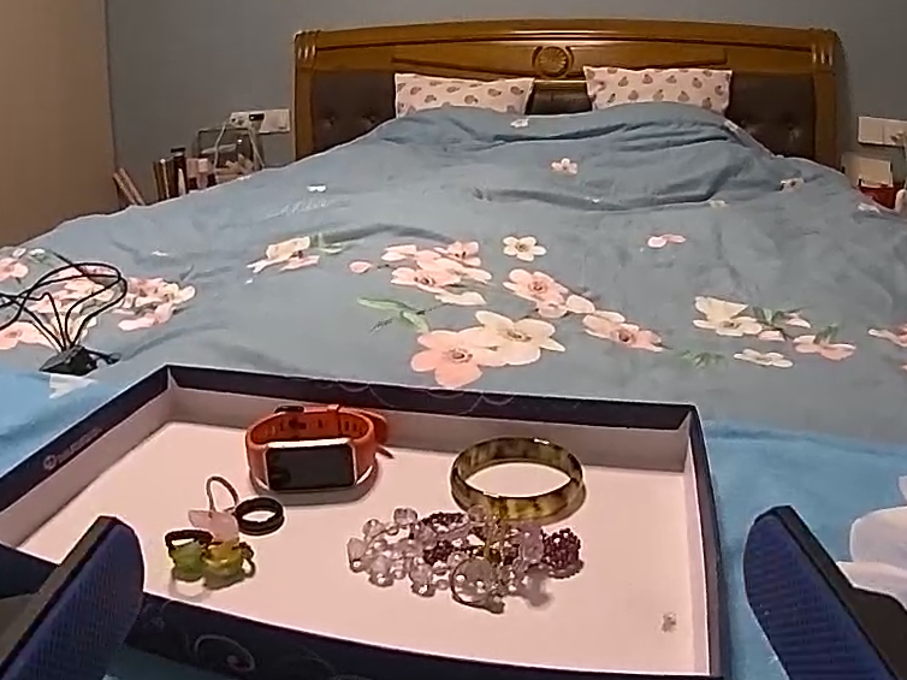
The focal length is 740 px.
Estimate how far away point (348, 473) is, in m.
0.34
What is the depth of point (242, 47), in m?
2.58
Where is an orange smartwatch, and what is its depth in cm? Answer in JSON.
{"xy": [297, 448], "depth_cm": 33.4}
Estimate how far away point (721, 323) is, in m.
0.85
